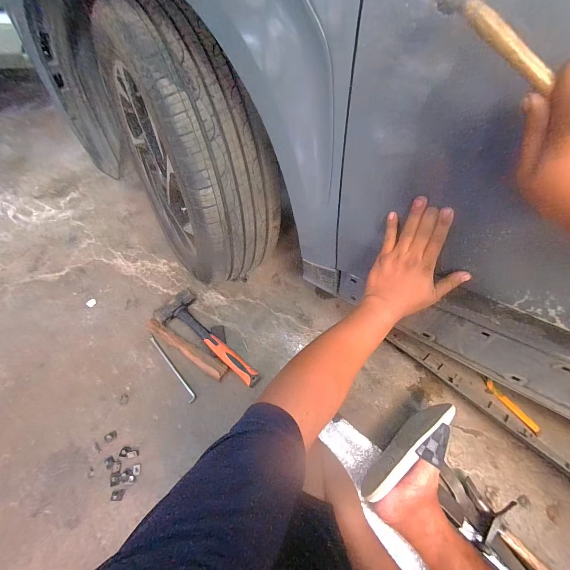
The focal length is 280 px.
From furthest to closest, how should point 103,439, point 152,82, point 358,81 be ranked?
point 103,439 > point 152,82 > point 358,81

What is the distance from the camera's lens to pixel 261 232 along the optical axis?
685 millimetres

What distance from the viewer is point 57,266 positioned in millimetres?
1039

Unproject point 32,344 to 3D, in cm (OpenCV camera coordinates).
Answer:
(-74.7, 17.7, 83.6)

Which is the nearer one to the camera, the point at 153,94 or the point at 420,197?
the point at 420,197

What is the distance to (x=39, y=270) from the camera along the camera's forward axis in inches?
40.60

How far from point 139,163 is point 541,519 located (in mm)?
1586

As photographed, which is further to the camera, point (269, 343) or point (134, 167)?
point (134, 167)

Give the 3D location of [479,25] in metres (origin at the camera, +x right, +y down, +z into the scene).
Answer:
(0.152, -0.202, 0.216)

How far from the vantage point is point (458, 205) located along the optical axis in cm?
38.5

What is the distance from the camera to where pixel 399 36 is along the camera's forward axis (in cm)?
30.0

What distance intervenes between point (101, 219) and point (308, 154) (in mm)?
1113

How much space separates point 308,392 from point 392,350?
23.05 inches

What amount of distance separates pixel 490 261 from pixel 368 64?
31.9cm

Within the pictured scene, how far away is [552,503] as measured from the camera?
24.90 inches

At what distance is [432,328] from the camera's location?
0.61 metres

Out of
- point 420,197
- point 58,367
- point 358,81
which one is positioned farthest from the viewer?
point 58,367

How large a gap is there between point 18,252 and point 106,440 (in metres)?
0.85

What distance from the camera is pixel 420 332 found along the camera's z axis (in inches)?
25.02

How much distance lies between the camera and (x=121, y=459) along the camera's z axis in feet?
2.13

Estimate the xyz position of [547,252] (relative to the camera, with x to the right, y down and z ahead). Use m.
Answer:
(0.345, -0.042, 0.355)

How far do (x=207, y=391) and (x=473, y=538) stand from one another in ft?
2.29

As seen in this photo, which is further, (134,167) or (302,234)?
(134,167)
